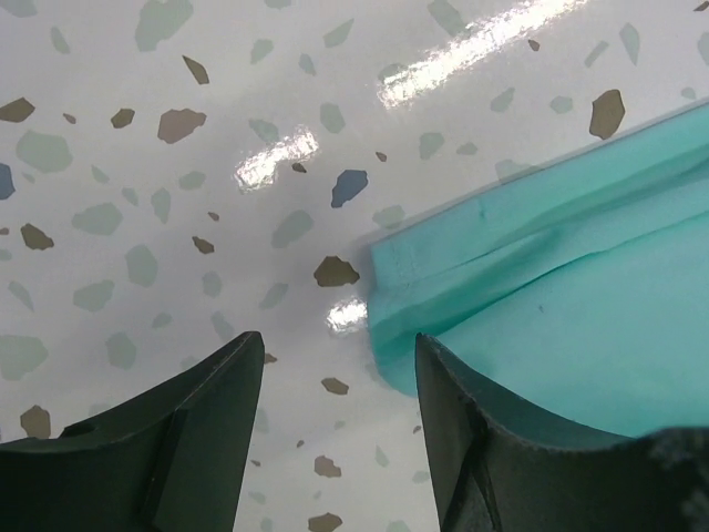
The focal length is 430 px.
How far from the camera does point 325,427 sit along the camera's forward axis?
220 mm

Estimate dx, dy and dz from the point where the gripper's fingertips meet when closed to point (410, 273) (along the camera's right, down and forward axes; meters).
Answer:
(0.029, -0.023, 0.039)

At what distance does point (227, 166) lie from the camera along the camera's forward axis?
17.9 cm

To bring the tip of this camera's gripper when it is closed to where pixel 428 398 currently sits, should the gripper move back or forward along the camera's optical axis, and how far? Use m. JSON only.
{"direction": "back", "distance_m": 0.026}

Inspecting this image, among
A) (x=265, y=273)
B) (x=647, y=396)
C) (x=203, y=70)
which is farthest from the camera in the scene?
(x=647, y=396)

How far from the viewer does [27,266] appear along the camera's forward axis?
19.0cm

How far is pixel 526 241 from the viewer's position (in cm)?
18.4

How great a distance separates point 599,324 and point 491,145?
99 millimetres

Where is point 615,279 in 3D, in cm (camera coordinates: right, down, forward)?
(11.3, 0.5, 19.0)

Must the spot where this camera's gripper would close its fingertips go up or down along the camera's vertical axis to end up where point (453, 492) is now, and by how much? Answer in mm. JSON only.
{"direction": "down", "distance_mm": 24}

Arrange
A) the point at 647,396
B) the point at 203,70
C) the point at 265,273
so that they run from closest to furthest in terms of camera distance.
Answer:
the point at 203,70, the point at 265,273, the point at 647,396

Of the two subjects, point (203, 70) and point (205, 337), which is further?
point (205, 337)

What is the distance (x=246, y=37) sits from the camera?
0.164 meters

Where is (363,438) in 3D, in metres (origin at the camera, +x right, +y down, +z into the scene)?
(0.001, 0.087, 0.223)

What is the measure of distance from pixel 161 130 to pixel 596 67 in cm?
17.6

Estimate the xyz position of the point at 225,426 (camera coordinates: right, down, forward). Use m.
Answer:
(-0.033, 0.038, 0.105)

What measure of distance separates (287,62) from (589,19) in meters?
0.118

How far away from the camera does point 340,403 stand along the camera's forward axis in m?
0.216

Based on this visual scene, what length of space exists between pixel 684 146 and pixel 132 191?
23.3 cm

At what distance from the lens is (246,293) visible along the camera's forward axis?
0.196 metres

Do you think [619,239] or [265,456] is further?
[265,456]

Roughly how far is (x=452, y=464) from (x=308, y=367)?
0.124 metres

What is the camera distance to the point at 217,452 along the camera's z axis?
9.9 centimetres

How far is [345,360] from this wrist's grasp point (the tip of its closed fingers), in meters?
0.063

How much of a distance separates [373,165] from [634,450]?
0.155 meters

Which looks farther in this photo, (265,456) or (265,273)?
(265,456)

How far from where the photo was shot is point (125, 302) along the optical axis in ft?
0.644
